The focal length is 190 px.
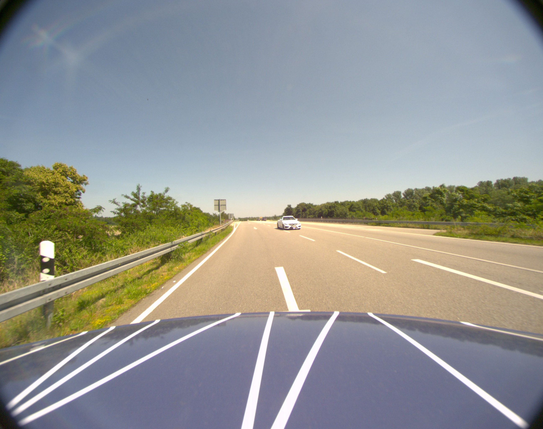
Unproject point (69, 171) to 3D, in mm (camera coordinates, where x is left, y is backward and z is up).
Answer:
(24352, -22884, 5364)

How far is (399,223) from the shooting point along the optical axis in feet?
74.8

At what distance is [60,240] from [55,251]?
0.88 m

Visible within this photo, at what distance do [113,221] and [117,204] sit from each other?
1.59 meters

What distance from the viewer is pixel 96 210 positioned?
357 inches

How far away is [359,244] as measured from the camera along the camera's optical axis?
9874mm

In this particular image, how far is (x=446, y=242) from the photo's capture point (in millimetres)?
9564

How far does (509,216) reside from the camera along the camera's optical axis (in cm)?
1666

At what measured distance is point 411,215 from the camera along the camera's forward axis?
29.1 m

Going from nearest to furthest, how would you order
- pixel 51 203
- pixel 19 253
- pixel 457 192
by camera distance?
pixel 19 253, pixel 51 203, pixel 457 192

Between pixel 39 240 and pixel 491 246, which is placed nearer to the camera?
pixel 39 240

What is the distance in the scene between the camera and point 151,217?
18.9 meters

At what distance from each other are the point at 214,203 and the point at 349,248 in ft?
79.4

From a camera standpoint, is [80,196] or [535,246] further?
[80,196]

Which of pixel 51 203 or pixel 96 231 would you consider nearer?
pixel 96 231

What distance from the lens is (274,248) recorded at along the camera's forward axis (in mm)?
9400

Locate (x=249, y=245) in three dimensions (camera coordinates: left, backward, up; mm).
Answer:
(1349, -10972, -1645)

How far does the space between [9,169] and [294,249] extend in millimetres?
25932

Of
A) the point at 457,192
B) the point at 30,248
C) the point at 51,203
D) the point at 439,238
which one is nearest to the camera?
the point at 30,248

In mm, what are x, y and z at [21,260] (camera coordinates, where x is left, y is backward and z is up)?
(8000, -6063, -1401)

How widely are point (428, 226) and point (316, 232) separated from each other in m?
12.8

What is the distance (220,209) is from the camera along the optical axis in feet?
96.8

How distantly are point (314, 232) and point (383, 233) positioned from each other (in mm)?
5254
